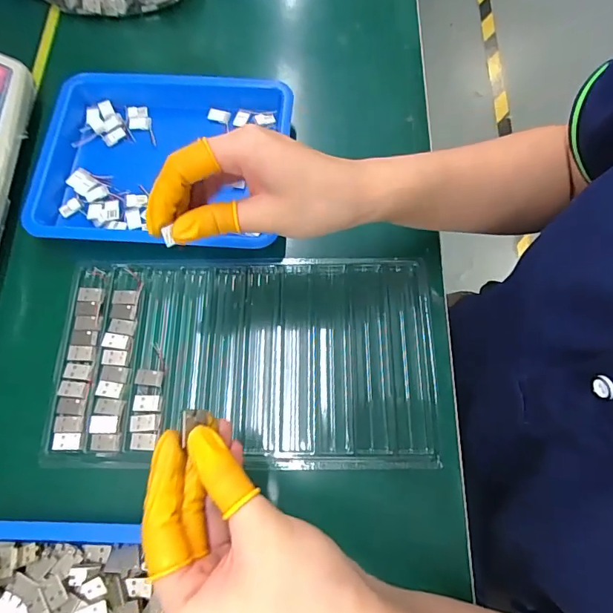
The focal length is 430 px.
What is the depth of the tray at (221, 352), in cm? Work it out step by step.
Opposite edges: (55, 369), (435, 369)
Physical size ≈ 30.0 cm
Size in pixels = 435 − 55 = 380 px
Distance = focal length × physical size ÷ size in pixels = 430 × 30.0 ÷ 380 = 33.9 cm
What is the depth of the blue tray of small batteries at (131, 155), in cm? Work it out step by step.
Opposite edges: (50, 123), (289, 135)
Physical size ≈ 21.5 cm
Size in pixels = √((289 − 50)² + (135 − 123)²) = 239 px
Distance = focal length × physical size ÷ size in pixels = 430 × 21.5 ÷ 239 = 38.7 cm
